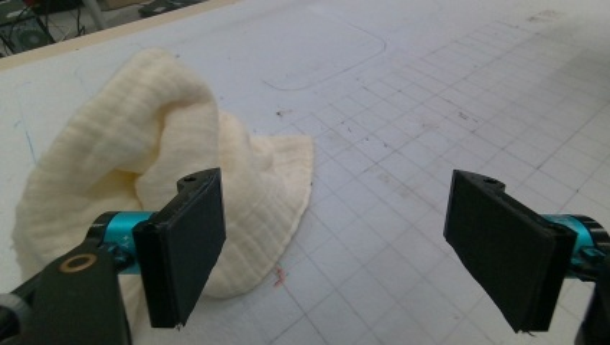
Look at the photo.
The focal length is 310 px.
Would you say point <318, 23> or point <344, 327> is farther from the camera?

point <318, 23>

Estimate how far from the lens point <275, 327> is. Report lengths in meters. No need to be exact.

0.15 metres

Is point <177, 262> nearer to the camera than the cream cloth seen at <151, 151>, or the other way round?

point <177, 262>

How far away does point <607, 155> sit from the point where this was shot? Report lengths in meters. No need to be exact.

0.21 metres

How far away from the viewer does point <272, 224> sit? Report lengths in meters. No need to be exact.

0.17 metres

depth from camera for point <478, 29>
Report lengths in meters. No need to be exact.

0.35 metres

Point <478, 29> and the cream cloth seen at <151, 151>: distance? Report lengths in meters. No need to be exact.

0.37 metres

